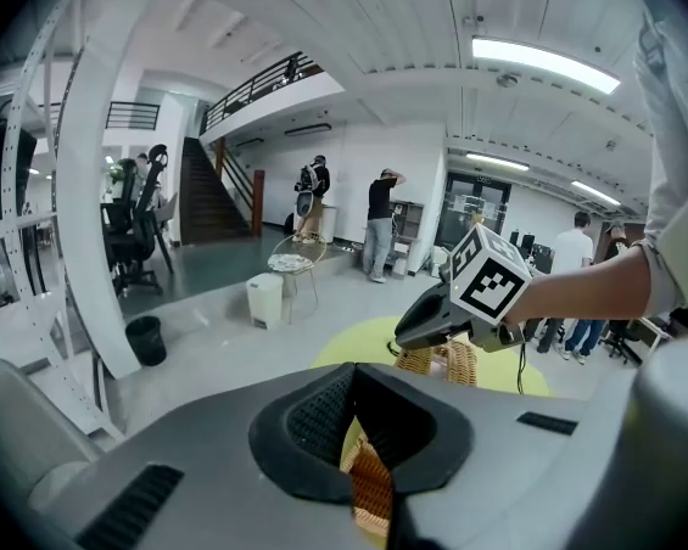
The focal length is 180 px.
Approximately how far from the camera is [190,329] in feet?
4.056

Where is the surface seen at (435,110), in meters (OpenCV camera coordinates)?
(1.397, -2.587, 2.087)

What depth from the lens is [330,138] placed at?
335.9cm

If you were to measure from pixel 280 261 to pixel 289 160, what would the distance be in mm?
3616

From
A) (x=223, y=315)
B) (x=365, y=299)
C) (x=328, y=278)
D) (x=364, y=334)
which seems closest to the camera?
(x=364, y=334)

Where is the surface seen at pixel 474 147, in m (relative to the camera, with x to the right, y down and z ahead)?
(2.494, -2.474, 2.646)

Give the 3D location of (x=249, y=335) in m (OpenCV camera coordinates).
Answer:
(-0.775, 0.491, 1.380)

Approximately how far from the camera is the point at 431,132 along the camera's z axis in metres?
2.451

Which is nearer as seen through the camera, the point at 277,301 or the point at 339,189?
the point at 277,301

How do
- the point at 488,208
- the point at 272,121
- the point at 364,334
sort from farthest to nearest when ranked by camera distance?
the point at 488,208
the point at 272,121
the point at 364,334

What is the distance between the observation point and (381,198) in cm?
254.4

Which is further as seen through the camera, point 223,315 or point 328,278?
point 328,278

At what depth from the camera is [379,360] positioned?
39.2 cm

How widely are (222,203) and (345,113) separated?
2.975m

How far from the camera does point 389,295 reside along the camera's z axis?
2440mm

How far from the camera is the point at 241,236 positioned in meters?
3.162

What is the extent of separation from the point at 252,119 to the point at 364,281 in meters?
3.786

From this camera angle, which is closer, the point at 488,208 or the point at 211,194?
the point at 211,194

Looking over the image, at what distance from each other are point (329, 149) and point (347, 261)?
2.493 m

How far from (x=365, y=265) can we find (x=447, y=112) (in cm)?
287.4

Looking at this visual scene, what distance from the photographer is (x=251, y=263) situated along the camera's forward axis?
6.777 ft

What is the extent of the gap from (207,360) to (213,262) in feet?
4.118

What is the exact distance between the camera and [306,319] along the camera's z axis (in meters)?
1.708
